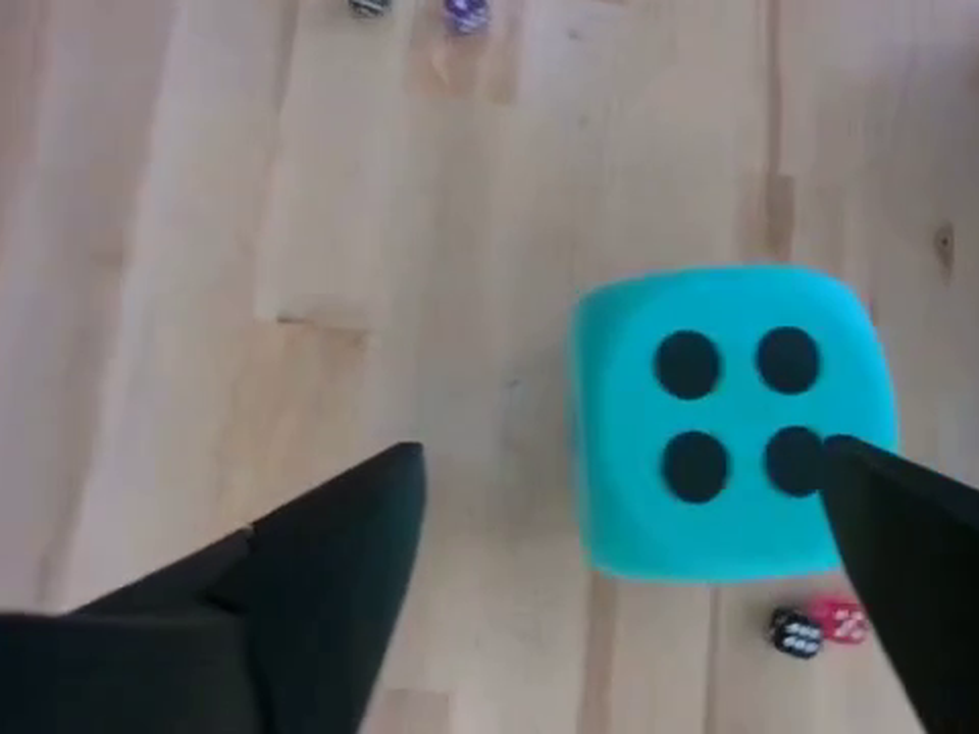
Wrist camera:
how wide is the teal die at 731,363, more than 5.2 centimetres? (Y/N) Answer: Y.
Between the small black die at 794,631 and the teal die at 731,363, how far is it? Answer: Roughly 11.4 centimetres.
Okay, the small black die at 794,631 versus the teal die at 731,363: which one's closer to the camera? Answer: The teal die.
